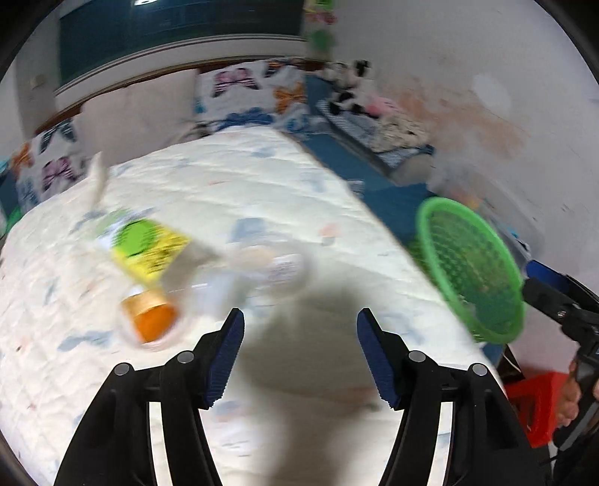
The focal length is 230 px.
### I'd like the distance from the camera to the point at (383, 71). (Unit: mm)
approximately 893 millimeters

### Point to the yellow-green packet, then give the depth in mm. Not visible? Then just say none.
(150, 247), 160 millimeters

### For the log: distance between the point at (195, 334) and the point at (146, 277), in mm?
approximately 68 millimeters

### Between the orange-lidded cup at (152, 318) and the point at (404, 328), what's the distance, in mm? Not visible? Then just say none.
approximately 231 millimeters

